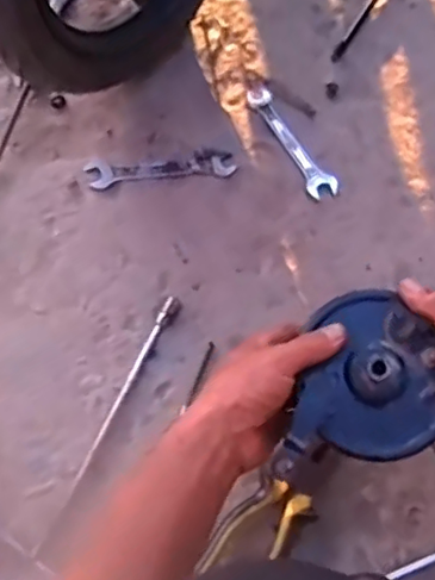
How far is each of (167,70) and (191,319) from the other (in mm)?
297

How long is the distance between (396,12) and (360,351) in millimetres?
495

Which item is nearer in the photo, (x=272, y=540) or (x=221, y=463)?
(x=221, y=463)

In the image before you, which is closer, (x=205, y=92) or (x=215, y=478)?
(x=215, y=478)

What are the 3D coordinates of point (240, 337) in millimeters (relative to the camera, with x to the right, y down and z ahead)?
(23, 47, 681)

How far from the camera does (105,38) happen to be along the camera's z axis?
74.0cm

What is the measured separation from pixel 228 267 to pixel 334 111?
0.23 metres

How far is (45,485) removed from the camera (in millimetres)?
640

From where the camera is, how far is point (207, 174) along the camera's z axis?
740 millimetres

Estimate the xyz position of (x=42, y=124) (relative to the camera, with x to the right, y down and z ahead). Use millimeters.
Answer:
(-195, -185, 769)

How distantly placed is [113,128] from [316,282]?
284mm

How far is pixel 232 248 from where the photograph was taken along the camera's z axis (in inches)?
27.98

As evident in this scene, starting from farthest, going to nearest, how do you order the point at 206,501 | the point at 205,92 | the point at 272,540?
the point at 205,92, the point at 272,540, the point at 206,501

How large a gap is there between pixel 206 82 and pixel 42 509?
0.49m

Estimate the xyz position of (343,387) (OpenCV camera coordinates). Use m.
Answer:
(0.094, 0.073, 0.513)

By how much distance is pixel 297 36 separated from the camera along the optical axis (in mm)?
806

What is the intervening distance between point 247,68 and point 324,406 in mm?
448

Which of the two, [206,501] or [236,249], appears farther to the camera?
[236,249]

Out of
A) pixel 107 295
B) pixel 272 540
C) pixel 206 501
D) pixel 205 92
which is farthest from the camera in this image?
pixel 205 92

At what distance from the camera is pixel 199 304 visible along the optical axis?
27.37 inches

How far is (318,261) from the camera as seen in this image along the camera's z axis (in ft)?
2.34

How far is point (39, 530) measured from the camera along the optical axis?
24.66 inches

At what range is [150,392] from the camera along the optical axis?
67.0 cm
